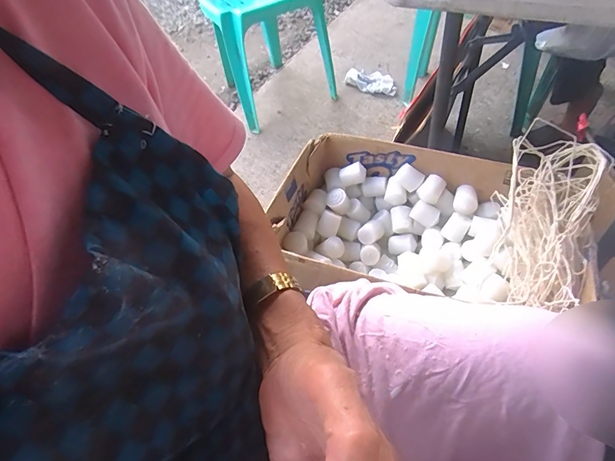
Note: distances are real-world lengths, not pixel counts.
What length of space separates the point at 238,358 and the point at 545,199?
54.3 cm

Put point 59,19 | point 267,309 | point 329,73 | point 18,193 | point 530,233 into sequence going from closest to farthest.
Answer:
point 18,193 < point 59,19 < point 267,309 < point 530,233 < point 329,73

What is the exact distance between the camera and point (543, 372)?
0.30 meters

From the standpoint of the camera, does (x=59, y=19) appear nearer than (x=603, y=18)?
Yes

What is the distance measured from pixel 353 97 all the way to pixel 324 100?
124mm

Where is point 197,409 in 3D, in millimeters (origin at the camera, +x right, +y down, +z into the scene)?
(-54, 87, 197)

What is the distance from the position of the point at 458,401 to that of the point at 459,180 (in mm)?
477

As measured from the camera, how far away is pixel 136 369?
176mm

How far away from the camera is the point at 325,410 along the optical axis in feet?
0.56

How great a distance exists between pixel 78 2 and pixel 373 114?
4.971 feet

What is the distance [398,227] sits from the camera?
733 mm

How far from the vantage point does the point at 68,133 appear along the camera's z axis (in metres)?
0.16

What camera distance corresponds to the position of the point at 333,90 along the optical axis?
174.7 cm

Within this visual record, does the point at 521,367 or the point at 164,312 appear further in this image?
the point at 521,367

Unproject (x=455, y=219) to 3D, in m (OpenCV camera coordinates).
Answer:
(0.254, -0.019, 0.688)

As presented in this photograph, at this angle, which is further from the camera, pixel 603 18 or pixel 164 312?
pixel 603 18

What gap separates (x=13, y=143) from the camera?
0.462ft

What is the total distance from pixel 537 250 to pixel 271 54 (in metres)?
1.76

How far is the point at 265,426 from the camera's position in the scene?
0.23 meters

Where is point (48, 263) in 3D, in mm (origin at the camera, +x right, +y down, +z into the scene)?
(-91, 12, 144)

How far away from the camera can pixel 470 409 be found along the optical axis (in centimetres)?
31.3

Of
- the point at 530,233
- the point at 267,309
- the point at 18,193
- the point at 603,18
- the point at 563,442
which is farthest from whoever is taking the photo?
the point at 530,233

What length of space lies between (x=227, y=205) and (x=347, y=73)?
1729 millimetres
